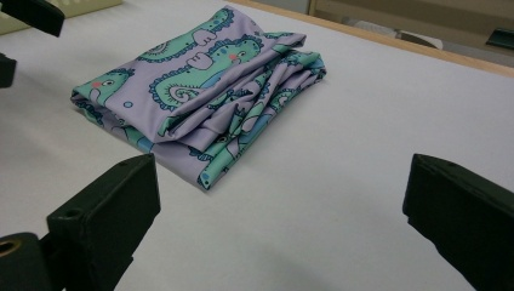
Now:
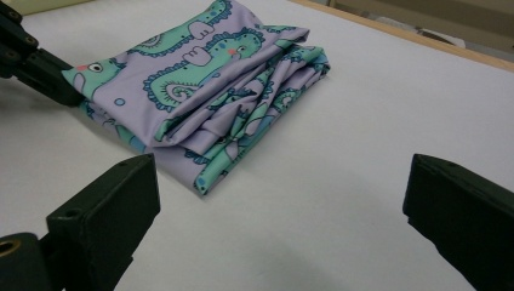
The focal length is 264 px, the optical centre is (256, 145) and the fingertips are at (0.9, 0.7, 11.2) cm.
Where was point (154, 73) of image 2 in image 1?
[159, 77]
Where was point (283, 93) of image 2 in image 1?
[279, 94]
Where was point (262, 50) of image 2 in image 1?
[260, 54]
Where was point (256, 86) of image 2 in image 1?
[253, 87]
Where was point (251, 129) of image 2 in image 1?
[247, 126]
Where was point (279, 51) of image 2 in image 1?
[277, 55]
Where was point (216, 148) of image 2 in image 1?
[218, 146]
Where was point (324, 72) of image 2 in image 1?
[320, 76]
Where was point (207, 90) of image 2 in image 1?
[209, 92]
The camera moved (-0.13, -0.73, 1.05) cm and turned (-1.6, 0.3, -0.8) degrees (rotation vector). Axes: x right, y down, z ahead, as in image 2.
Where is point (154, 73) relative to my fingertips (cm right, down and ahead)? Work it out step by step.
In image 1: (159, 77)
Lens distortion: small
Corrected for the turn = (159, 77) rotated by (1.6, -0.3, 0.8) degrees = (158, 68)
Disparity in y = 68 - 73 = -5 px, too small to triangulate
Depth by eye ≈ 20.4 cm
Right of the camera = (x - centre x) × depth / focal length = (154 - 256) × 20.4 / 264 = -7.9 cm
Down from the camera = (y - centre y) × depth / focal length = (73 - 145) × 20.4 / 264 = -5.6 cm
From the fingertips = (right, down, depth) - fingertips = (-7.9, -5.6, 20.4) - (0.9, 0.7, 11.2) = (-8.8, -6.3, 9.2) cm
Is that point where the fingertips would close? no
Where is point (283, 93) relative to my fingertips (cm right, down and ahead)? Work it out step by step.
In image 1: (279, 94)
Lens distortion: small
Corrected for the turn = (279, 94) rotated by (1.6, -0.3, 0.8) degrees = (279, 87)
Disparity in y = 87 - 93 = -6 px, too small to triangulate
Depth by eye ≈ 22.3 cm
Right of the camera = (x - centre x) × depth / focal length = (283 - 256) × 22.3 / 264 = 2.3 cm
Down from the camera = (y - centre y) × depth / focal length = (93 - 145) × 22.3 / 264 = -4.4 cm
From the fingertips = (right, down, depth) - fingertips = (2.3, -4.4, 22.3) - (0.9, 0.7, 11.2) = (1.4, -5.1, 11.1) cm
Is that point where the fingertips would close? no
